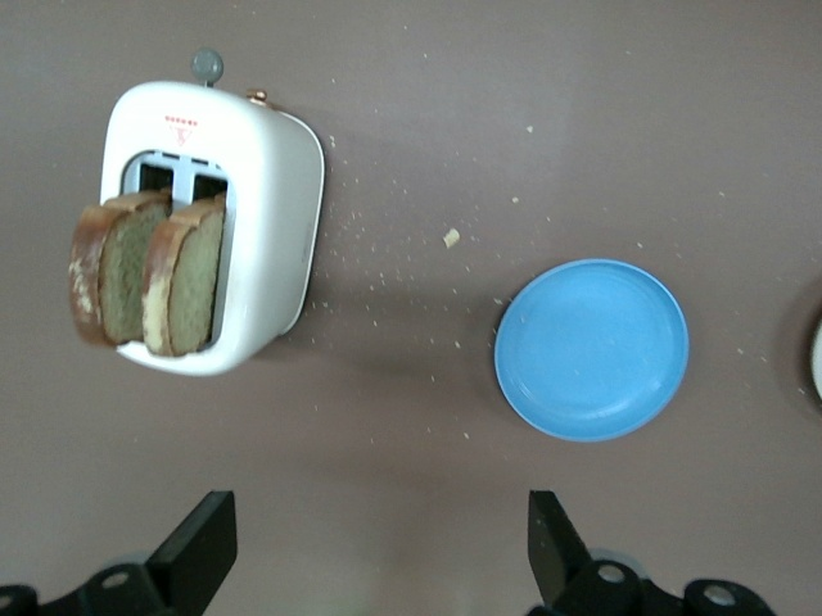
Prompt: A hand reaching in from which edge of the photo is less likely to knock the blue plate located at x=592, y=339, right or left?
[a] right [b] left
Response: b

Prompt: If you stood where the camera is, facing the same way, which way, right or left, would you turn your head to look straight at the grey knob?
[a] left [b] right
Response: a

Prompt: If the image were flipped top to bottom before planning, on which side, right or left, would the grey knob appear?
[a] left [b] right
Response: a

